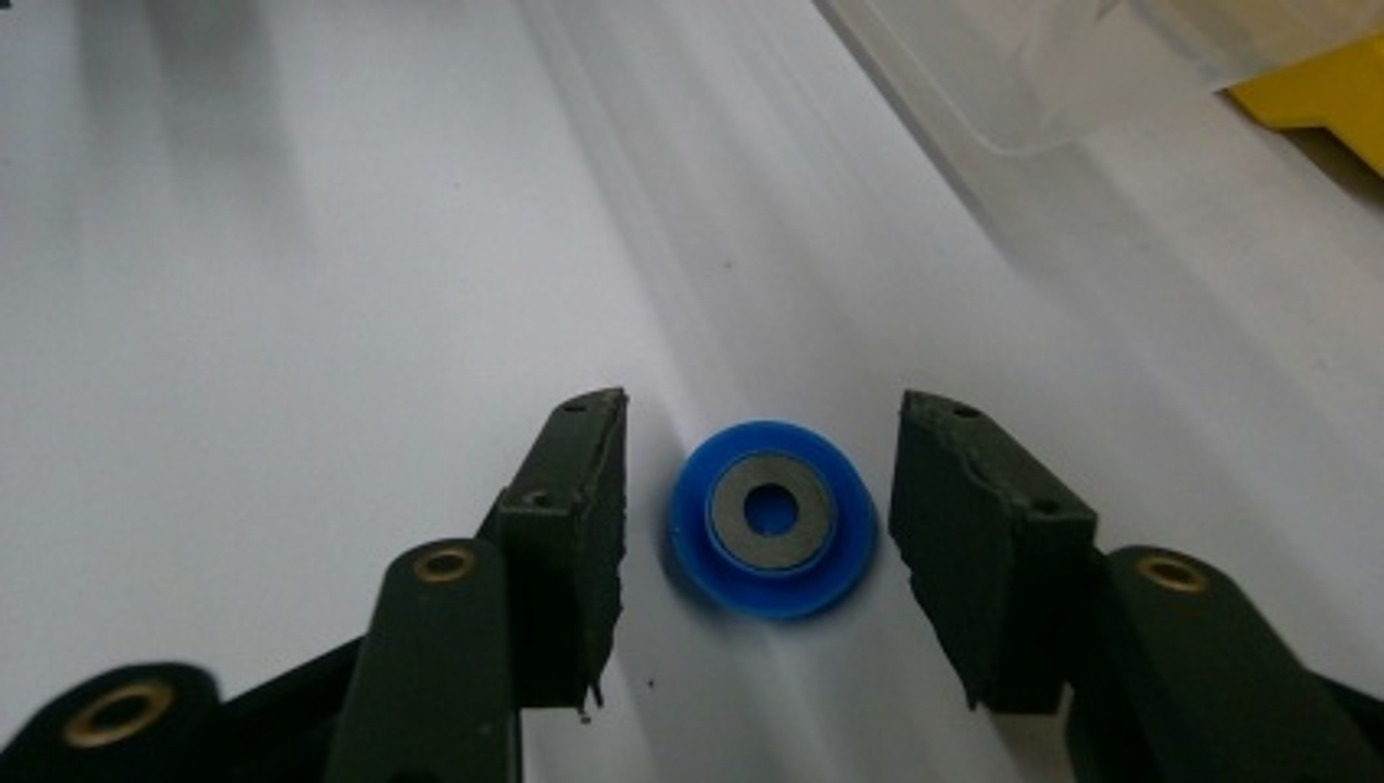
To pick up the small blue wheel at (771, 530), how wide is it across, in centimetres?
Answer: 2.9
